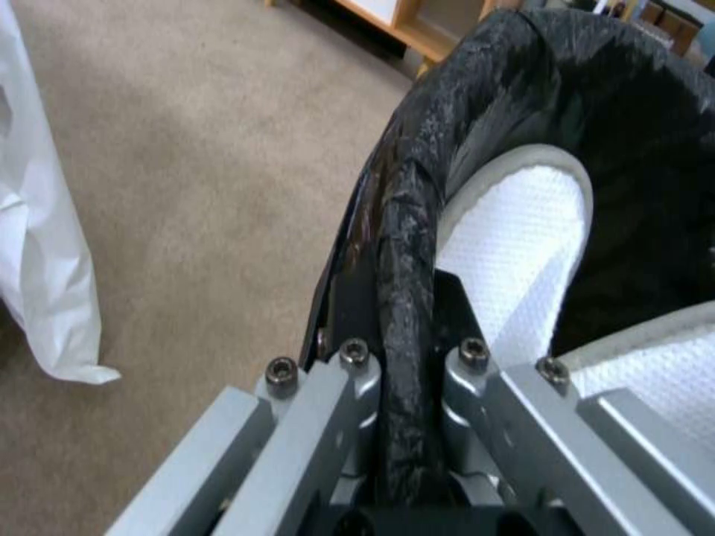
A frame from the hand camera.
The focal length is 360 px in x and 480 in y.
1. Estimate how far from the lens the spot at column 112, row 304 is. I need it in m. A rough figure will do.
0.56
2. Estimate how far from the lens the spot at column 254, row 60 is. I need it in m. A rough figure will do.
1.18
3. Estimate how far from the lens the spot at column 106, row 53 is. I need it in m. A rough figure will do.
0.94
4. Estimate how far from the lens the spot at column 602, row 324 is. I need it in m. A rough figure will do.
0.22
